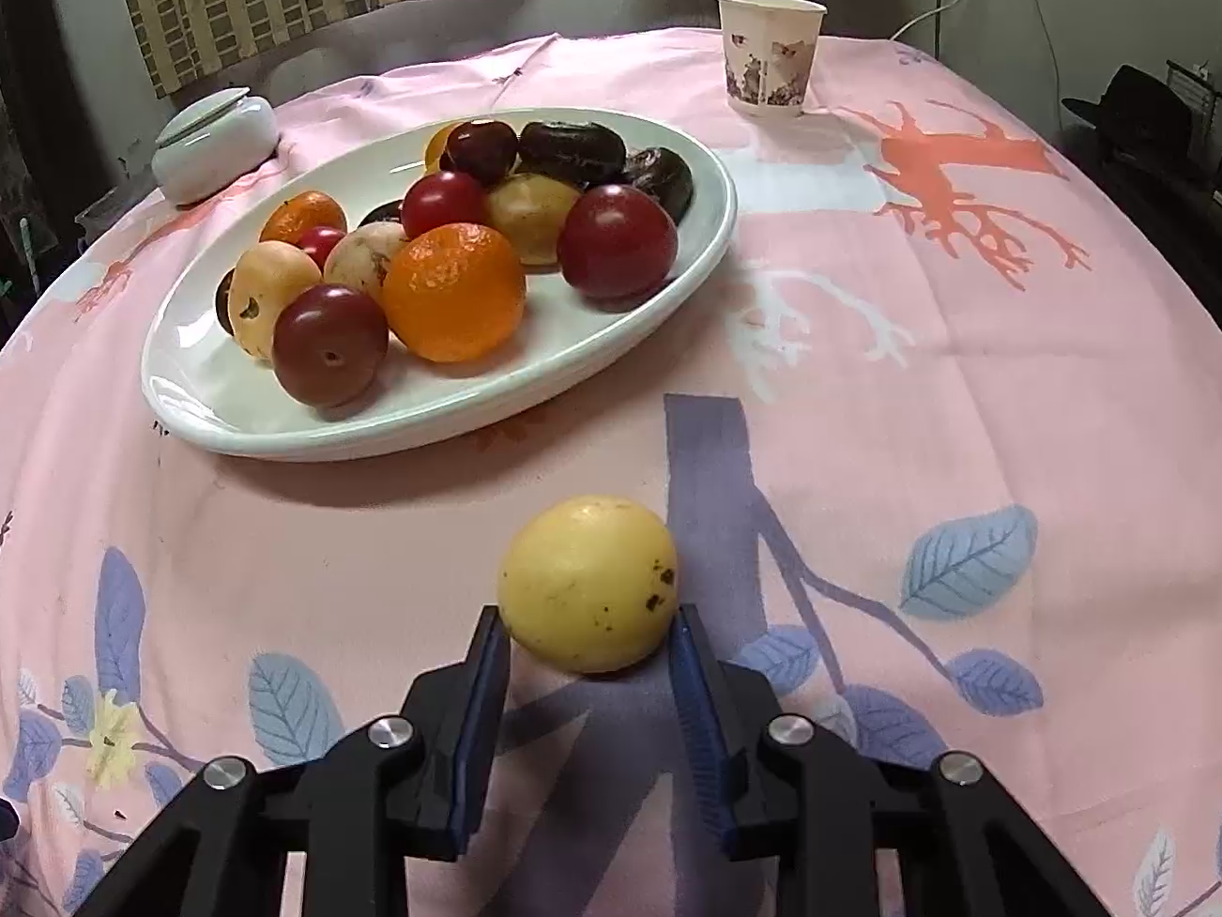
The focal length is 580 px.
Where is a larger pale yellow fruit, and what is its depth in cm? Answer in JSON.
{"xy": [588, 586], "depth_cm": 10.4}
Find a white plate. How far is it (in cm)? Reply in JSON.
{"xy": [212, 395], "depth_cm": 19.1}
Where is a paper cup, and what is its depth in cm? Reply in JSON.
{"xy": [770, 35], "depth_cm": 26.3}
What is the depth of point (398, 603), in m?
0.142
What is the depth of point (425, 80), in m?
0.474
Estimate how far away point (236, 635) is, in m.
0.140
